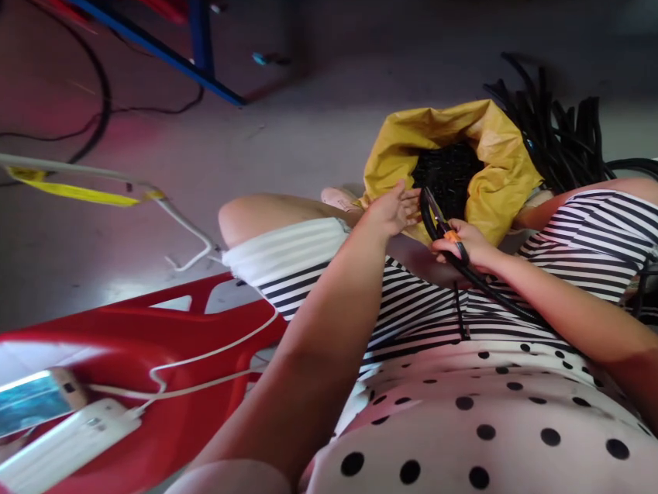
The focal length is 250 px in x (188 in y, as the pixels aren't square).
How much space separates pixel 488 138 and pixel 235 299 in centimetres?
101.2

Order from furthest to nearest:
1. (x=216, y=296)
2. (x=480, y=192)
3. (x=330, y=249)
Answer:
(x=216, y=296) > (x=480, y=192) > (x=330, y=249)

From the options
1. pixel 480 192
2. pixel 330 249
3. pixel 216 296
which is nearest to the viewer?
pixel 330 249

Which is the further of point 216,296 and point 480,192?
point 216,296

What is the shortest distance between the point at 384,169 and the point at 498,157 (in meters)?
0.290

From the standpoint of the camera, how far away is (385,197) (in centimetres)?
39.8

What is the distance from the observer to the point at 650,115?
0.439 meters

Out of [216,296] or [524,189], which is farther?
[216,296]

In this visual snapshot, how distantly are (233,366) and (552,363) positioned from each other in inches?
19.43

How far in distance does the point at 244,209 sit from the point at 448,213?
0.480m

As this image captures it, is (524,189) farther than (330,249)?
Yes

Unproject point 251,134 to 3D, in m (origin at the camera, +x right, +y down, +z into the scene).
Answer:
(-0.225, -0.491, 1.033)

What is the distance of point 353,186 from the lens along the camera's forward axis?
883 millimetres

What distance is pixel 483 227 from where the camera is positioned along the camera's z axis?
545 millimetres

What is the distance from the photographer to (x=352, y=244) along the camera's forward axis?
0.376 metres

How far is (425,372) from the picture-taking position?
25.1cm

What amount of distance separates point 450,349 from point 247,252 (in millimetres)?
300

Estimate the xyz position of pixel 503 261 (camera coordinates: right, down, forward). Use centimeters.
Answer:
(21.6, 2.9, 27.7)

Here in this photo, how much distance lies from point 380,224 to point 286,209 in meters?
0.128

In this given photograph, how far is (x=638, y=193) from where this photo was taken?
186 millimetres

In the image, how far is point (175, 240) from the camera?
1170 mm

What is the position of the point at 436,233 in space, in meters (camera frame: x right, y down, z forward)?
(0.158, -0.030, 0.381)

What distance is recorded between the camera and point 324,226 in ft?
1.339
